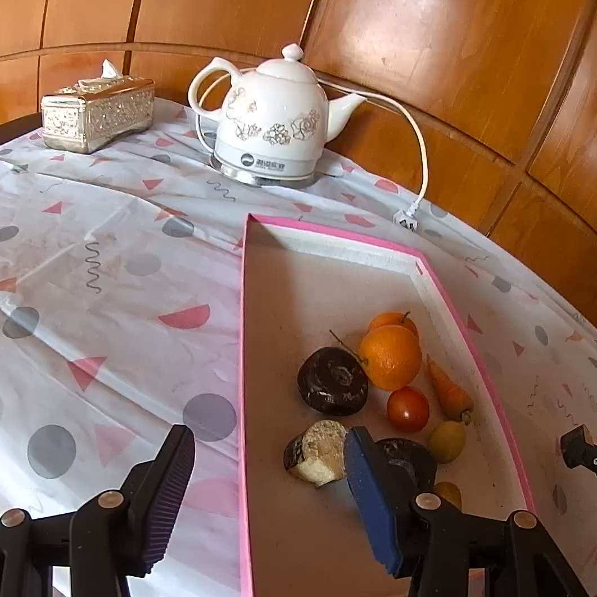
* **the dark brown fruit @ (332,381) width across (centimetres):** 4.2
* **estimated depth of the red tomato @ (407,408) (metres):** 0.201
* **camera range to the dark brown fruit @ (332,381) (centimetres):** 19.8
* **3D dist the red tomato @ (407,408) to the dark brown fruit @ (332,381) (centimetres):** 5.3
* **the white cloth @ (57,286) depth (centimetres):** 22.9
